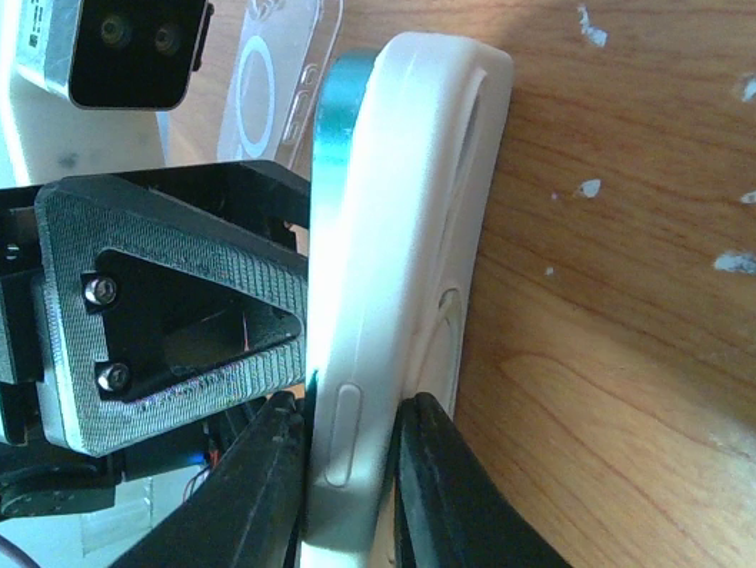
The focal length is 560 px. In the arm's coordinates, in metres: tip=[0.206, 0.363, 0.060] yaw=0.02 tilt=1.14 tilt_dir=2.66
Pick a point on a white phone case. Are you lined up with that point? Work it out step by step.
White phone case: pixel (419, 241)
Where the gripper would land if lowered vertically: (574, 368)
Offset right in the image: about 0.018 m (as if seen from straight overhead; perspective puts the point's pixel left of the landing spot)
Offset up in the image: about 0.030 m
Image right, in the arm's axes = (cos(yaw), sin(yaw)) = (cos(0.02), sin(0.02)) = (1.000, 0.020)
Image up, in the arm's axes = (-sin(yaw), cos(yaw)) = (-0.020, 1.000)
Move = offset right * image right + offset up * image up = 0.018 * (1.000, 0.020) + 0.030 * (-0.020, 1.000) = (0.017, 0.030) m
Target = tip + move = (0.206, 0.363) + (0.017, 0.030) = (0.223, 0.393) m
Length of the move = sqrt(0.017^2 + 0.030^2) = 0.034 m
Lined up (within 0.02 m)? 0.034 >= 0.02, so no
